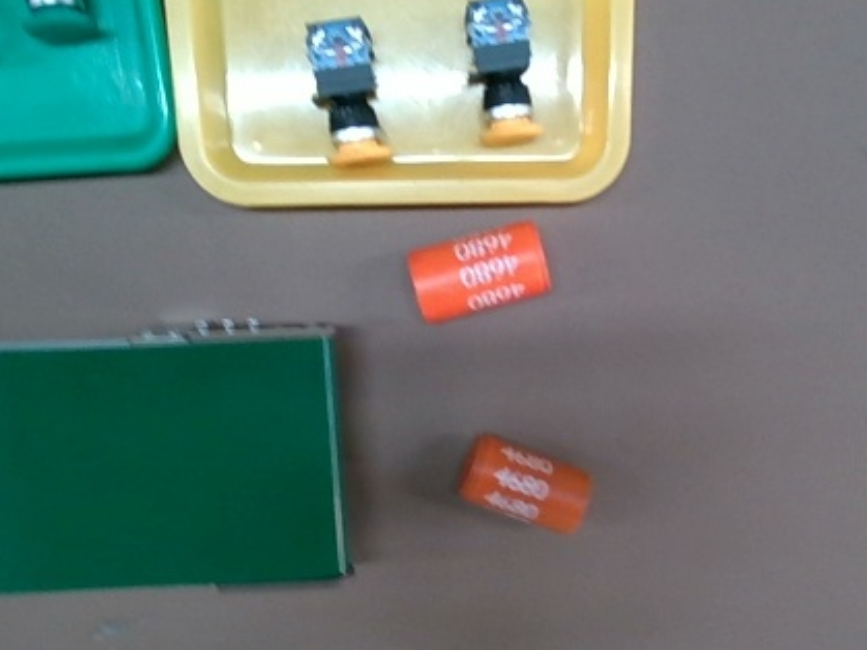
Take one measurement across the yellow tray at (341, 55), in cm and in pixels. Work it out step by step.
Real span ≈ 26.7 cm
Endpoints: (172, 55), (632, 55)
Span in the image = 632 − 172 = 460 px
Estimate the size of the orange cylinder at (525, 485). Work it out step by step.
Real span ≈ 8.5 cm
Endpoints: (465, 463), (585, 508)
Span in the image = √((585 − 465)² + (508 − 463)²) = 128 px
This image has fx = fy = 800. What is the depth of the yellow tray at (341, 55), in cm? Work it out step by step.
Depth = focal length × real span ÷ span in the image = 800 × 26.7 ÷ 460 = 46.4 cm
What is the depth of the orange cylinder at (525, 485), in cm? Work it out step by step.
Depth = focal length × real span ÷ span in the image = 800 × 8.5 ÷ 128 = 53.1 cm
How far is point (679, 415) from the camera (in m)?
0.554
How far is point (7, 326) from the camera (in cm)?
51.0
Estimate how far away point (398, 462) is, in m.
0.551
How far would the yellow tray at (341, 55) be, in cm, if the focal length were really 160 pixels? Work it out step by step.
Depth = focal length × real span ÷ span in the image = 160 × 26.7 ÷ 460 = 9.3 cm
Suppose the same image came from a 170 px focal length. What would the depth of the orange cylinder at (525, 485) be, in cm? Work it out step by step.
Depth = focal length × real span ÷ span in the image = 170 × 8.5 ÷ 128 = 11.3 cm
